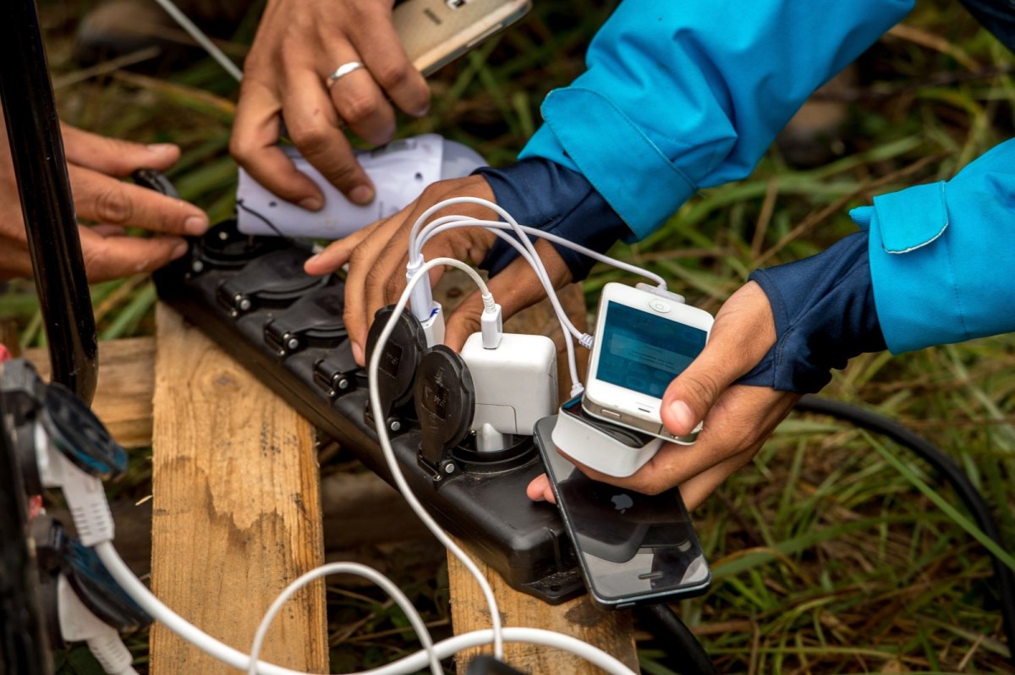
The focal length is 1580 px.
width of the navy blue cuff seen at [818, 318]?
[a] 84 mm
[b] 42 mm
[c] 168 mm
[a]
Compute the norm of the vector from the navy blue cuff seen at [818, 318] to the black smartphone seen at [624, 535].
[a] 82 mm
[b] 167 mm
[b]
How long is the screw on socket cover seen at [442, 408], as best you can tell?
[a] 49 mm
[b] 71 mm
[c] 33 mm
[b]
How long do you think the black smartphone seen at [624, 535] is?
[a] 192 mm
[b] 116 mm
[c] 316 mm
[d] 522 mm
[b]
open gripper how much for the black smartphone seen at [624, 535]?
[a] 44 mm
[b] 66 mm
[b]
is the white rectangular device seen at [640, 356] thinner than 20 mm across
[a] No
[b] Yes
[a]
